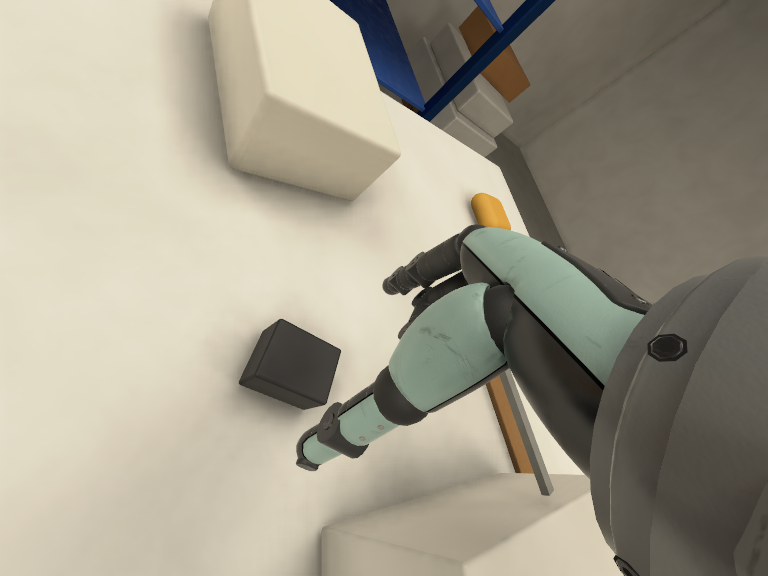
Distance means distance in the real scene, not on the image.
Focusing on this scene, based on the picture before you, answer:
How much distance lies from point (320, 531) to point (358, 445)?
0.460 ft

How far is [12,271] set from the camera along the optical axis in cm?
14.8

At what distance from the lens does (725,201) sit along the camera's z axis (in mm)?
3763

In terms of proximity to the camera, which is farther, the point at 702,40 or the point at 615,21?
the point at 702,40

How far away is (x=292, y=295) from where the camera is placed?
0.803ft

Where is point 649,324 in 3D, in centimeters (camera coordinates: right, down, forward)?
(3.9, 0.5, 4.6)

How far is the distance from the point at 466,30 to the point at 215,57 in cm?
331.1

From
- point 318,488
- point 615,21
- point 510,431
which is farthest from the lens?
point 615,21

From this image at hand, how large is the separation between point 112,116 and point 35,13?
0.075 metres

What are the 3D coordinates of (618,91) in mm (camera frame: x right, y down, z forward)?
(3442, -2885, 4530)

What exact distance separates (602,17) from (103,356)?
5.360m

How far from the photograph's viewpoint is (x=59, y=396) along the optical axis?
0.143m

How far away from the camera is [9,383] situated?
134mm

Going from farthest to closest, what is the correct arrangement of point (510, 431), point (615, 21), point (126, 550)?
point (615, 21) > point (510, 431) > point (126, 550)

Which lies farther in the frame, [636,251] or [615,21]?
[636,251]

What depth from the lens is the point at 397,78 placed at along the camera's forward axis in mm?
1680

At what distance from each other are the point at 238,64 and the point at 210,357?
0.711ft

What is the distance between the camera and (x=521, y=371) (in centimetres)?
6.4

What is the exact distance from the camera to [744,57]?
367.0 cm

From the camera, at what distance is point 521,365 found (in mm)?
64

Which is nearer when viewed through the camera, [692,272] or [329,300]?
[329,300]

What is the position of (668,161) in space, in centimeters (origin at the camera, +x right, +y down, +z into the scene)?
(381.1, -169.5, 413.4)

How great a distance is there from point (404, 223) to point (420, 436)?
0.803 feet
